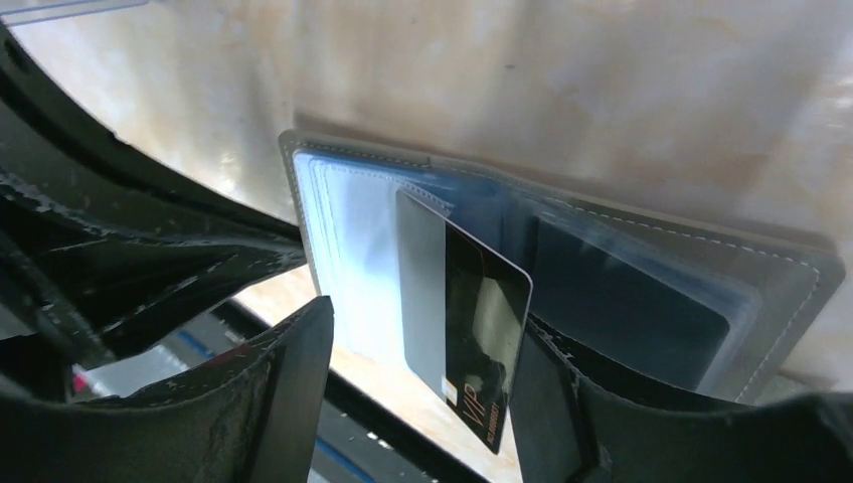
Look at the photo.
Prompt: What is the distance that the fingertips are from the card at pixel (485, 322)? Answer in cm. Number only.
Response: 3.3

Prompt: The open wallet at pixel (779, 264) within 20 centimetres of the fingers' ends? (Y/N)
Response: Y

